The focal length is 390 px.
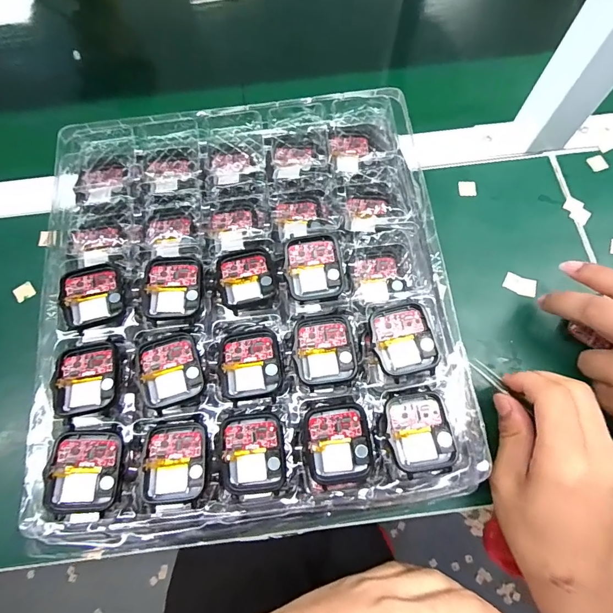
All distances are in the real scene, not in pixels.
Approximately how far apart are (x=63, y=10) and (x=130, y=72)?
0.719 ft

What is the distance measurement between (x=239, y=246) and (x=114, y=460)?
160 millimetres

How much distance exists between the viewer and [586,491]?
0.724 feet

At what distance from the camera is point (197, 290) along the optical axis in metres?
0.256

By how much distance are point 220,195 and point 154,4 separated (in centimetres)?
112.6

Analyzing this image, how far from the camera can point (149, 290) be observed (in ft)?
0.839

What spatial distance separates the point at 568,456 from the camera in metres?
0.224

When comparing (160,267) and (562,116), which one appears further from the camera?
(562,116)

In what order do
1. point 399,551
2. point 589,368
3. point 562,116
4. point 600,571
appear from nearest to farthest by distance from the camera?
point 600,571, point 589,368, point 562,116, point 399,551

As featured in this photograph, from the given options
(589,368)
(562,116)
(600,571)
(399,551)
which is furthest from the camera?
(399,551)

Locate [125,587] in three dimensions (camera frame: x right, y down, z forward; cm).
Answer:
(-40.2, 62.4, 87.3)

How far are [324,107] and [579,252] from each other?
25.9 centimetres

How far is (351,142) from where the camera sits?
12.25 inches

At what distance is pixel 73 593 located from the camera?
866 mm

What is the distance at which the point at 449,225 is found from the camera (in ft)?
1.186

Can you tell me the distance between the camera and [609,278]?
0.285 meters

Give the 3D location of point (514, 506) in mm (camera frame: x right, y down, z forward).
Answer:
(132, 127, 249)

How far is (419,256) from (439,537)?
90.3 centimetres

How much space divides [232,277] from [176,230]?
0.062 metres

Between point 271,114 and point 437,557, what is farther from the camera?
point 437,557

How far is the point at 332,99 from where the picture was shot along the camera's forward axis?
0.304 m

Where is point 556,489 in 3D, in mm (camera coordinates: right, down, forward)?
(145, 106, 227)

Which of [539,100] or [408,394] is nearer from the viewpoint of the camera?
[408,394]
